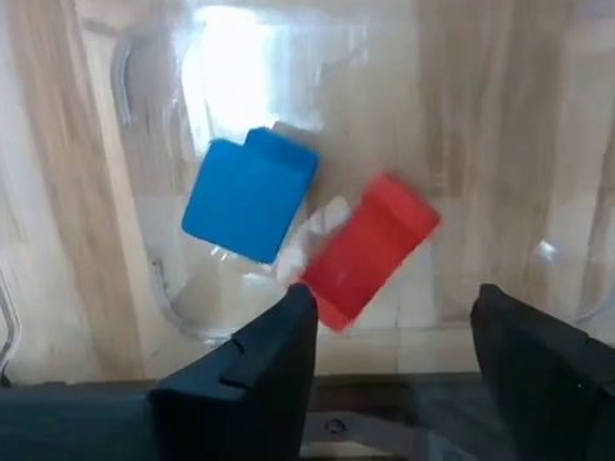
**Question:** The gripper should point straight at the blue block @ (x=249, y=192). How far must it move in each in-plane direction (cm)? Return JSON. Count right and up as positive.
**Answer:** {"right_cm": -4.1, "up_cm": 2.5}

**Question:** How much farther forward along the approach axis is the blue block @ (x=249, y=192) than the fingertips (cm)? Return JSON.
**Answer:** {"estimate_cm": 2.1}

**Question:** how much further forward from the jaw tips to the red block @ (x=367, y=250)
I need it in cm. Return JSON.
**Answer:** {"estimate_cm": 4.8}

